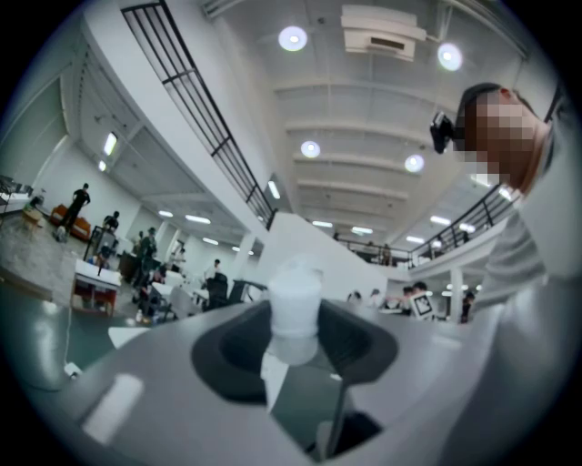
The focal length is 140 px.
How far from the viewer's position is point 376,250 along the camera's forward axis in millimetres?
5666

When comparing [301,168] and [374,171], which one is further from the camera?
[301,168]

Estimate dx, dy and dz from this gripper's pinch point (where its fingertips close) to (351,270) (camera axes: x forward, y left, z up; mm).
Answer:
(3608, -1687, -1012)

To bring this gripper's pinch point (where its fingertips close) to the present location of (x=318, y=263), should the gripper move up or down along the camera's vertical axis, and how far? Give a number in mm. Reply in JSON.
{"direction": "down", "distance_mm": 817}

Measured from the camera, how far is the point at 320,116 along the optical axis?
3.791 metres

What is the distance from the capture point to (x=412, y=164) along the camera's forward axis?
2.811 m

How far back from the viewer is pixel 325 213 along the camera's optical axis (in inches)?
332.61

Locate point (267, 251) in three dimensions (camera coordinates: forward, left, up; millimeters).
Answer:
(4404, 813, -578)

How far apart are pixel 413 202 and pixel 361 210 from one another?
8.865 feet

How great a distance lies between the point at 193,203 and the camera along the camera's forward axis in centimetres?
351.2

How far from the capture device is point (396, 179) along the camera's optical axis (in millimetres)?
4961

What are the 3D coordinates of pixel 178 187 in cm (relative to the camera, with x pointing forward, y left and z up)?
(281.1, 290.7, 117.6)

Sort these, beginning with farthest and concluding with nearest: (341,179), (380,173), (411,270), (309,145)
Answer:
(341,179)
(380,173)
(411,270)
(309,145)

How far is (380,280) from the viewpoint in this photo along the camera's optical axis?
11.390ft

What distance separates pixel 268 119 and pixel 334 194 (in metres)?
4.584

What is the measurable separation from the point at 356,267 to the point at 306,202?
5.205m

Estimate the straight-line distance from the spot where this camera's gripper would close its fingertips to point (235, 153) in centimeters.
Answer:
353.3

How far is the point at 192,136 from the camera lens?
153.4 centimetres

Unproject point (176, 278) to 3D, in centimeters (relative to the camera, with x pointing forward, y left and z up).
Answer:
(373.0, 393.7, -150.0)

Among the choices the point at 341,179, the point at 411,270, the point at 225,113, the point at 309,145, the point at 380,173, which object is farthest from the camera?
the point at 341,179

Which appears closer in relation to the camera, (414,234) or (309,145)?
(309,145)

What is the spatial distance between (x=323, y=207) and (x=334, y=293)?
18.098 ft

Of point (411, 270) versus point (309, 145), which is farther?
point (411, 270)

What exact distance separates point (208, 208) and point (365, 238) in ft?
29.187

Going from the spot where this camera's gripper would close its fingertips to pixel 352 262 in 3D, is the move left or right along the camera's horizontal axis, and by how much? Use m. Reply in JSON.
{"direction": "right", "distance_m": 1.750}

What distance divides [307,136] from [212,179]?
13.827 feet

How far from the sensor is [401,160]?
4.198 meters
